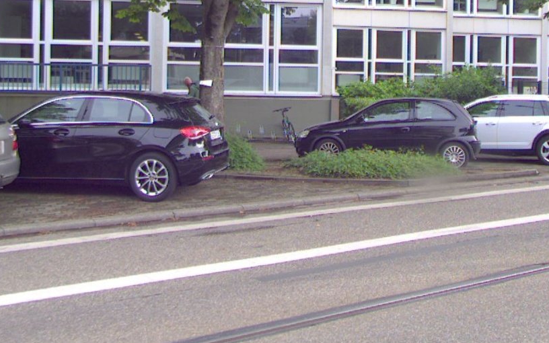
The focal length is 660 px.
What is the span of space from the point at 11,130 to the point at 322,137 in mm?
6751

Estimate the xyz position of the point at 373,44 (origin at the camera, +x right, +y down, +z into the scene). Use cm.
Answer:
(522, -642, 3450)

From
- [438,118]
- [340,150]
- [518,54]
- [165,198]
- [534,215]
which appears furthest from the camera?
[518,54]

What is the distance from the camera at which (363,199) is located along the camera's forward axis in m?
9.35

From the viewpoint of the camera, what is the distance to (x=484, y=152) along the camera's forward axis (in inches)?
652

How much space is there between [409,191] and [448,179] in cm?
122

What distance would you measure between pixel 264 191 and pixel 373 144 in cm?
322

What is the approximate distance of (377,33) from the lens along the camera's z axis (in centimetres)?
3443

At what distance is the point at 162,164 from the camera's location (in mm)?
8826

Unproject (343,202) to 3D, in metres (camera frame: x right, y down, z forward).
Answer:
(0.92, 0.38, 9.01)

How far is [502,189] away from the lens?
10285 millimetres

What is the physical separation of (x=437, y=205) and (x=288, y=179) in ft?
9.15

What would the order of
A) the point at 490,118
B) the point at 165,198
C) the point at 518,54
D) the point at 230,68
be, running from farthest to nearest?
the point at 518,54, the point at 230,68, the point at 490,118, the point at 165,198

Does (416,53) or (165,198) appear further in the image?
(416,53)

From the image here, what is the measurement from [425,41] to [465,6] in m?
2.52

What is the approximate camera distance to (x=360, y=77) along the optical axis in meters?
26.9

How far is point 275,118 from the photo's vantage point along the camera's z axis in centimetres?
2046

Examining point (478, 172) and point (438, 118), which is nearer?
point (478, 172)

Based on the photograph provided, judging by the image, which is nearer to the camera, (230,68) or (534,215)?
(534,215)

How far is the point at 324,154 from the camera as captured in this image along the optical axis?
37.6 ft

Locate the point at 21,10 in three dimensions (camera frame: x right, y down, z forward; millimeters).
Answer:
(-9779, -5940, 24845)

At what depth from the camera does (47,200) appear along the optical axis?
8.62m

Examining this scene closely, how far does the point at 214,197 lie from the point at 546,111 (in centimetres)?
905
